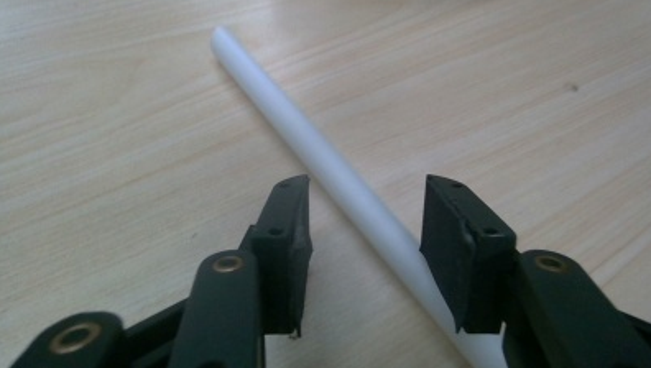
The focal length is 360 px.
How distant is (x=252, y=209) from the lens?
0.13m

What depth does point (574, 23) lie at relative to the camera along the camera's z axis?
19.4 cm

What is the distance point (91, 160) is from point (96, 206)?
0.070 ft

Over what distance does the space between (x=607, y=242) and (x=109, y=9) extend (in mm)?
251

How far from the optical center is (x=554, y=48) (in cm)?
18.3

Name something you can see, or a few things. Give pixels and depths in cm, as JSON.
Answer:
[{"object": "tube", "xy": [313, 140], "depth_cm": 13.8}]

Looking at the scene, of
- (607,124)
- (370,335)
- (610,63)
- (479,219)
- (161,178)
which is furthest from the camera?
(610,63)

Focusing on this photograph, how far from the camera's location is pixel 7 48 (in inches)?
6.64

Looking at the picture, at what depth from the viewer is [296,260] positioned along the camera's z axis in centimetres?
7.9

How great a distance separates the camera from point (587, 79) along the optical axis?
0.17 m

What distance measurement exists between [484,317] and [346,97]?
0.365 feet

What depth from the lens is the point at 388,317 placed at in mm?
114

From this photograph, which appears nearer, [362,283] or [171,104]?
[362,283]

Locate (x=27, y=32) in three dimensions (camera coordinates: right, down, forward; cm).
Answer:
(-14.5, -7.4, 17.4)

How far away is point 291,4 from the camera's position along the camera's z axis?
0.19m

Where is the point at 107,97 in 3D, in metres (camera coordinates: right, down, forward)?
(-0.095, -0.038, 0.156)

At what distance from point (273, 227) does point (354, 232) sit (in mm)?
58

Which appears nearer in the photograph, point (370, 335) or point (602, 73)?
point (370, 335)
